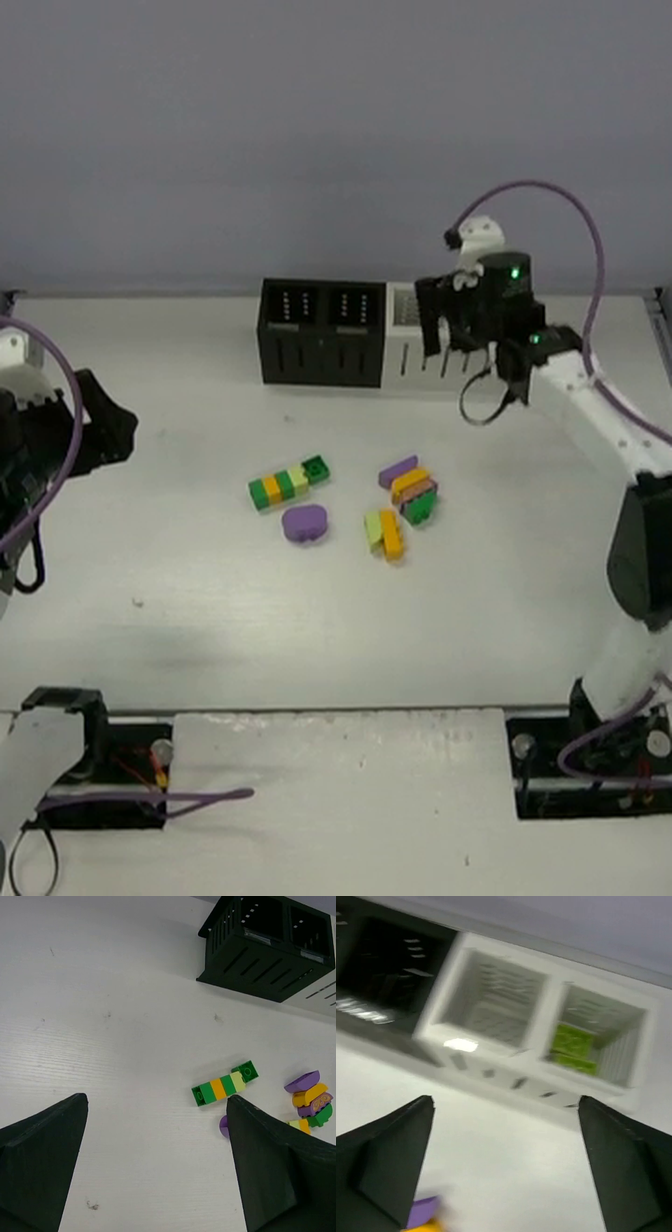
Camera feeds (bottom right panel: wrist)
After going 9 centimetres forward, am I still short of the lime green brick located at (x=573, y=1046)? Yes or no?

Yes.

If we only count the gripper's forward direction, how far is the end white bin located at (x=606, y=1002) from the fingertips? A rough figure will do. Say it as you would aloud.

Twelve centimetres.

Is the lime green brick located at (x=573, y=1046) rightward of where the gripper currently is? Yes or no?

Yes.

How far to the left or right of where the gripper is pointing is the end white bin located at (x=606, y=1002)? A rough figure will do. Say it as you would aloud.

Right by nine centimetres.

